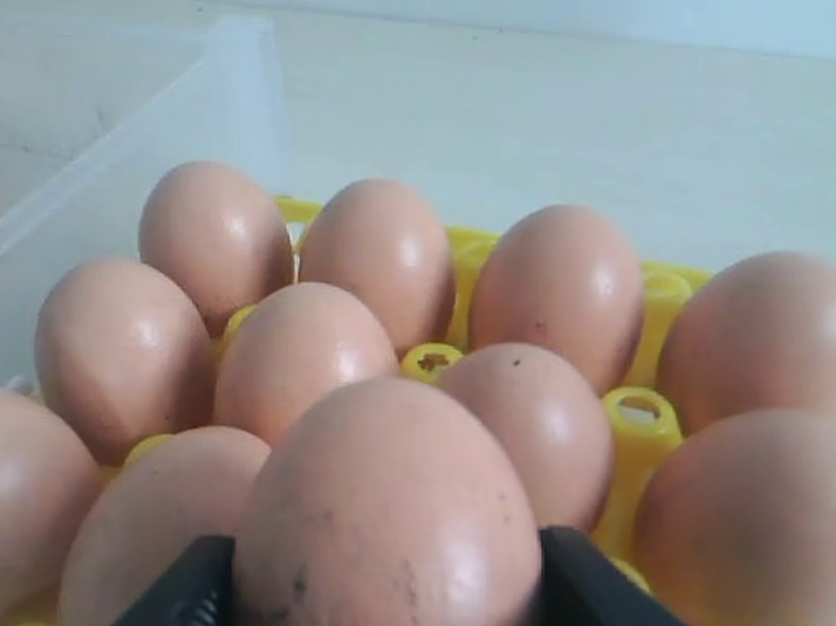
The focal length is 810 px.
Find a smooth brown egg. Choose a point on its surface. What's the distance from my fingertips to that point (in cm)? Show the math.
Where the fingertips would meet: pixel (383, 594), depth: about 12.0 cm
Smooth brown egg: pixel (562, 280), depth: about 18.5 cm
Forward = object depth - fingertip depth = 18.5 - 12.0 = 6.5 cm
Right of the fingertips: about 4.1 cm
Down from the fingertips: about -5.3 cm
Straight-line distance = sqrt(forward^2 + right^2 + down^2) = sqrt(6.5^2 + 4.1^2 + (-5.3)^2) = 9.3 cm
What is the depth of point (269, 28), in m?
0.30
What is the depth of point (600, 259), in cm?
18.7
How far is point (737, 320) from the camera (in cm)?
17.8
